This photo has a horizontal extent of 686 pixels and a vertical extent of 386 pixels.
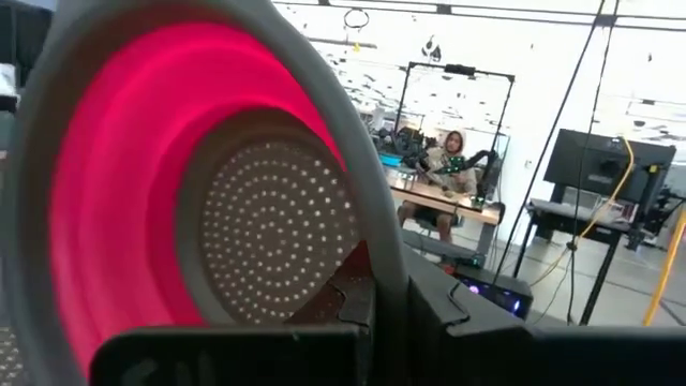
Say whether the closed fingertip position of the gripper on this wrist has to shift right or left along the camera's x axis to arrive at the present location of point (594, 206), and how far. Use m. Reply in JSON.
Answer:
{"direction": "right", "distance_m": 1.647}

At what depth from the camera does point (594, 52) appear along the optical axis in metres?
2.801

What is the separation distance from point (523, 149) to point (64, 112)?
11.132 feet

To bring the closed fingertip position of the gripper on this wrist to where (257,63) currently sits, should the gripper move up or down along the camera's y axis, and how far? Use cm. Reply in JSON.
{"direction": "up", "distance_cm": 7.1}

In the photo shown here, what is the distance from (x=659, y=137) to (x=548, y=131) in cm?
78.3

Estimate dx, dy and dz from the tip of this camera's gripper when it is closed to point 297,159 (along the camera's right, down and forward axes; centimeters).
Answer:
(-3.3, -3.5, 5.4)

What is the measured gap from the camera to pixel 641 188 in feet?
6.902

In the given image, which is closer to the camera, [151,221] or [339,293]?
[339,293]

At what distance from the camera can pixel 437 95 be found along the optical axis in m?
3.279

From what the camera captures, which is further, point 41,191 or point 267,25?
point 41,191

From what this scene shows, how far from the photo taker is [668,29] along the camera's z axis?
2.607m

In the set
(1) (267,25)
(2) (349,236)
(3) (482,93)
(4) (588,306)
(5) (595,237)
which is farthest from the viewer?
(3) (482,93)

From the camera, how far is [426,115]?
10.974 feet

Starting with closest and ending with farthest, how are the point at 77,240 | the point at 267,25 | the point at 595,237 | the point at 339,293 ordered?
1. the point at 339,293
2. the point at 267,25
3. the point at 77,240
4. the point at 595,237

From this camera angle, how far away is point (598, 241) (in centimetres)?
232.4

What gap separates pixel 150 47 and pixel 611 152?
2.780 meters

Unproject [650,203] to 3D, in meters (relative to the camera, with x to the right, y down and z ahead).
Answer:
(1.860, 0.054, 2.081)

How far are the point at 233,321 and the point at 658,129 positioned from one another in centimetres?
363.7

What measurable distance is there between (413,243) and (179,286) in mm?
2646

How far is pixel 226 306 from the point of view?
0.184 metres

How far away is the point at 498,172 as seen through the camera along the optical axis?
3069 mm

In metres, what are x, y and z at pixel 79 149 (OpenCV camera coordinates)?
(-0.127, -0.022, 0.165)

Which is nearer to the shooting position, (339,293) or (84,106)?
(339,293)

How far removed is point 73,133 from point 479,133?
3.368 m

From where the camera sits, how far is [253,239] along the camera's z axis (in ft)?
0.573

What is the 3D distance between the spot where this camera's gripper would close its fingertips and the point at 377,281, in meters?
0.031

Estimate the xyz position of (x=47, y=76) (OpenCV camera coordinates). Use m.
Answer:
(-0.122, -0.048, 0.141)
